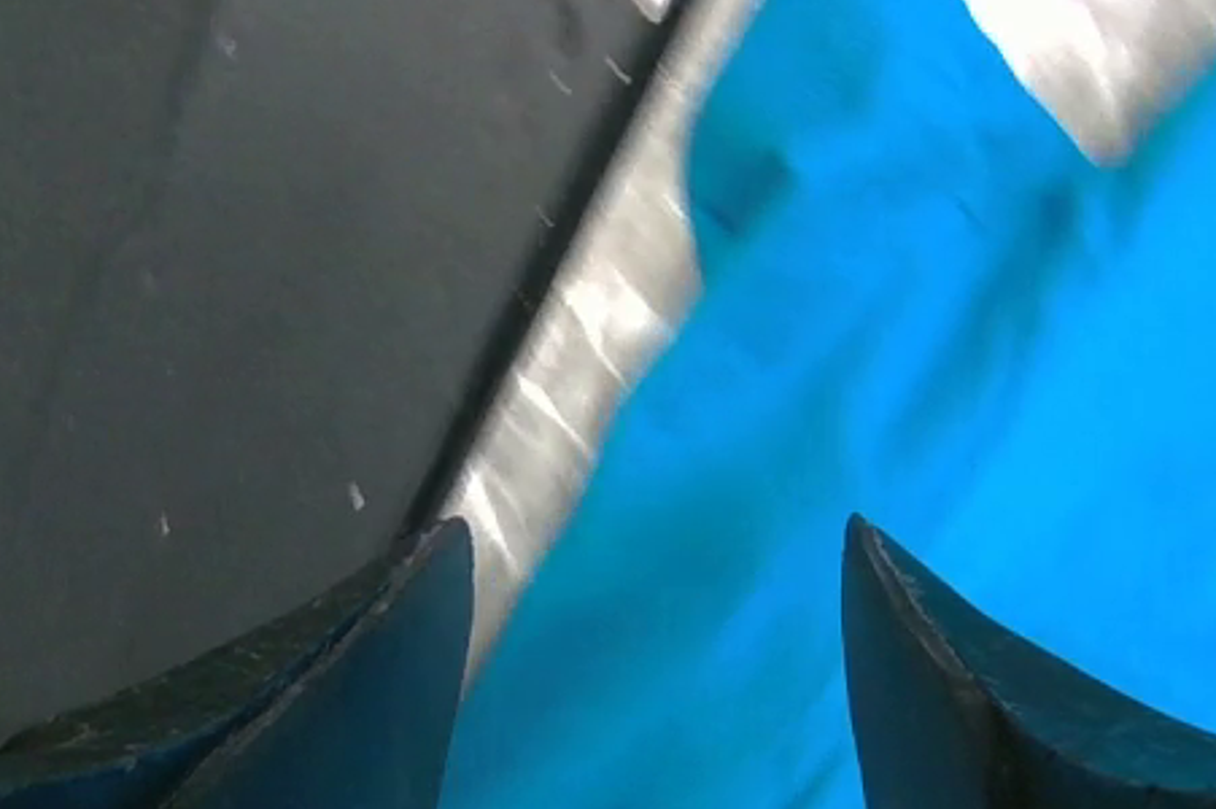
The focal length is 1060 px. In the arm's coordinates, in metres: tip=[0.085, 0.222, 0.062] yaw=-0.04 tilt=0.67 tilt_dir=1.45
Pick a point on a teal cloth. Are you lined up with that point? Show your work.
Teal cloth: at (1193, 400)
Where the gripper would land if lowered vertically: (649, 464)
Gap right in the picture ~ 0.106 m
Gap up in the picture ~ 0.008 m
Picture right, in the arm's axes = (cos(yaw), sin(yaw)) = (cos(-0.04), sin(-0.04)) = (0.999, -0.040)
Picture up, in the arm's axes = (-sin(yaw), cos(yaw)) = (0.040, 0.999)
Move = gap right * picture right + gap up * picture up = 0.106 * (0.999, -0.040) + 0.008 * (0.040, 0.999) = (0.106, 0.004) m
Goal = tip + move = (0.085, 0.222) + (0.106, 0.004) = (0.191, 0.226) m
Distance to move = sqrt(0.106**2 + 0.004**2) = 0.106 m
Lined up (within 0.02 m)? 0.106 >= 0.02, so no
